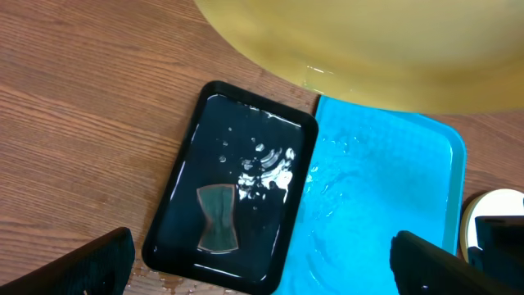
end effector approach distance the tray at pixel 385,188 ... 31.1 cm.
the tray at pixel 385,188 L/R of the fingertips ... Right.
